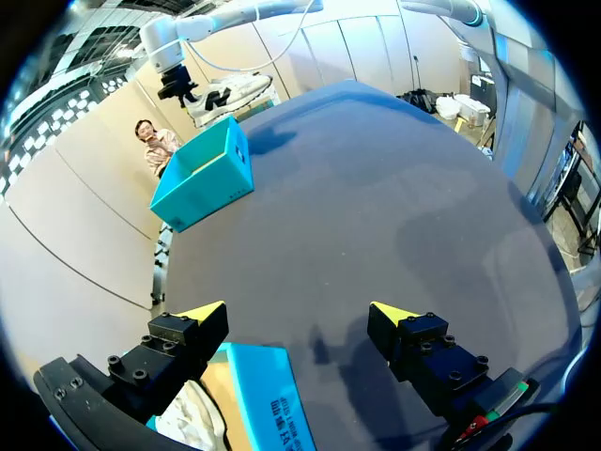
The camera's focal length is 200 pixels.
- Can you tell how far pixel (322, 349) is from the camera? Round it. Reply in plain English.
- Its depth is about 27 cm.
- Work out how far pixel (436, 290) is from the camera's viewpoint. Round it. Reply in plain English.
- 25 cm from the camera.
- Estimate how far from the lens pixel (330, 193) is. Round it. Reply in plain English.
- That's 44 cm.
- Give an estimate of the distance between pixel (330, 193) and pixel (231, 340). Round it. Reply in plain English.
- It comes to 37 cm.
